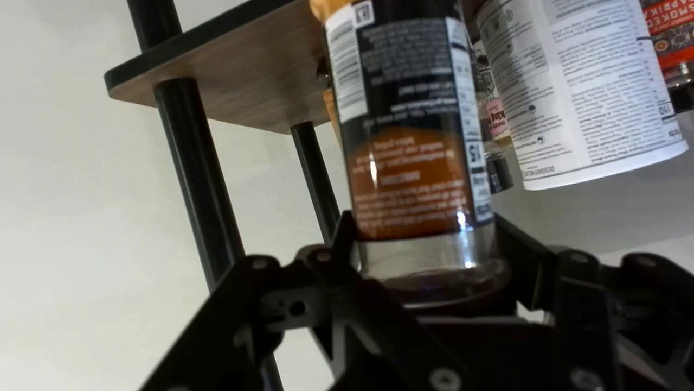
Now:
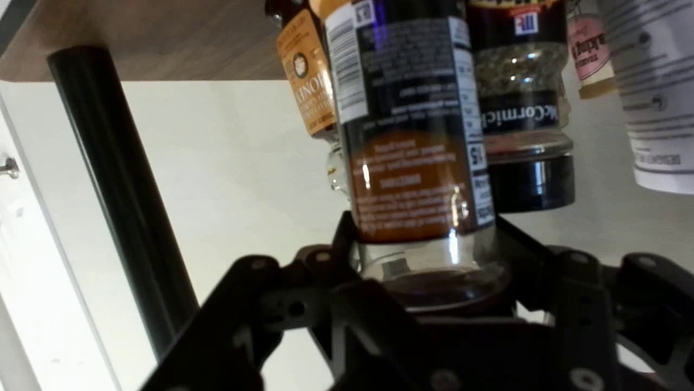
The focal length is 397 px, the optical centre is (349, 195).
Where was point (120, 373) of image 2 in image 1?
out of view
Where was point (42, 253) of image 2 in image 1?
out of view
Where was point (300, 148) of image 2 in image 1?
[241, 199]
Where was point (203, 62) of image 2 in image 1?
[232, 106]
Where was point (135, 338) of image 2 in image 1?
out of view
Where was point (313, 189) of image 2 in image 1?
[251, 237]
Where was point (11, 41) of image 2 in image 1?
[153, 69]
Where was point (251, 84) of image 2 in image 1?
hidden
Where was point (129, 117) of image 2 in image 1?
[206, 134]
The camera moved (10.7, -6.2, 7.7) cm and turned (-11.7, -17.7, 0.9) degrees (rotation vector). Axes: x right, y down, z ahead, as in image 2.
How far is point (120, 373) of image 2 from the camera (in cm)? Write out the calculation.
In image 1: out of view, so can't triangulate
Depth ≈ 123.5 cm
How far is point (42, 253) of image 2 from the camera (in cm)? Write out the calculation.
In image 1: out of view, so can't triangulate
Depth ≈ 124.6 cm
